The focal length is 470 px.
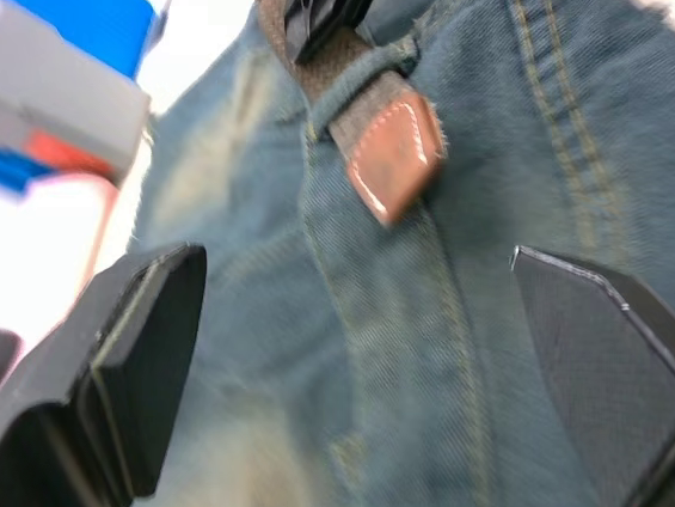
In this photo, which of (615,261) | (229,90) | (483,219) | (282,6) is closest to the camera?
(615,261)

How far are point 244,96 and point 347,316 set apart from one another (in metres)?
0.200

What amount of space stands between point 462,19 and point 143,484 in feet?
0.522

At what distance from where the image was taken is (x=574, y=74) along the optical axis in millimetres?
131

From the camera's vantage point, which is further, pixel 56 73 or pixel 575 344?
pixel 56 73

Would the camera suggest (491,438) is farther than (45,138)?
No

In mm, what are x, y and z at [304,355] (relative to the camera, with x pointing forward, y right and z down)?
(188, -14, 41)

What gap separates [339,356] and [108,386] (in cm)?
11.5

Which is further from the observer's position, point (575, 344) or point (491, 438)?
point (491, 438)

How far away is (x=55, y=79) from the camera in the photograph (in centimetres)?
44.6

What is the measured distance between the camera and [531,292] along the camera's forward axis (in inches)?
4.27

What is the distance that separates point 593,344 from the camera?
0.078 meters

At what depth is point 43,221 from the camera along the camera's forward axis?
41.7cm

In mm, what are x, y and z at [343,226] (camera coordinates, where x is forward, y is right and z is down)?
(171, 2, -10)

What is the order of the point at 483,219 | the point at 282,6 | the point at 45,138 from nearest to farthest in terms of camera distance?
the point at 483,219, the point at 282,6, the point at 45,138

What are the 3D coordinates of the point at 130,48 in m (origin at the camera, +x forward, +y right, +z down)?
(0.597, -0.268, -0.266)

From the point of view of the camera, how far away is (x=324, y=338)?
0.181 m

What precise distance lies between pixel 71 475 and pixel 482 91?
0.474 ft

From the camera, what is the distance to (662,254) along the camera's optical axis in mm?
103

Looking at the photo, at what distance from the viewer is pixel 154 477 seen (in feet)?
0.237

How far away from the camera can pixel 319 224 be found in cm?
17.9

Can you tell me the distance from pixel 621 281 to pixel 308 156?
0.139 m

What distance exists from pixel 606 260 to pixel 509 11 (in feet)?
0.276
